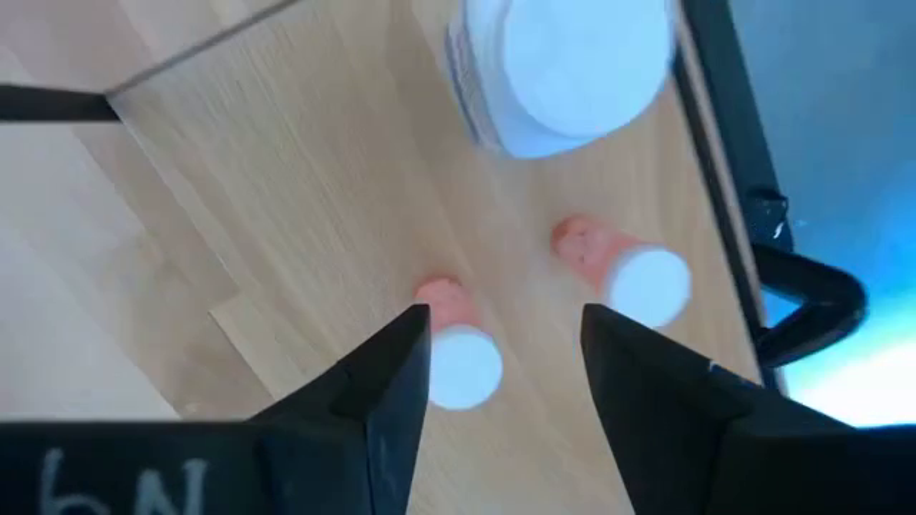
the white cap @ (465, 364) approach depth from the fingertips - 23 millimetres
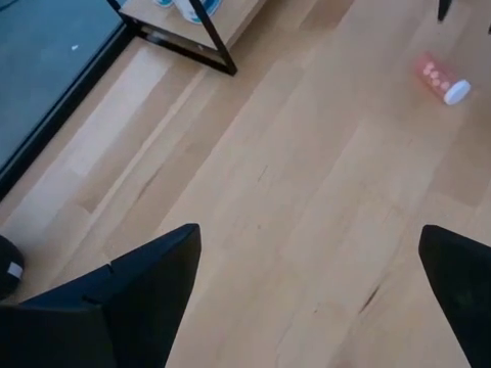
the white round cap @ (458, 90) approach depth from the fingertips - 273 millimetres
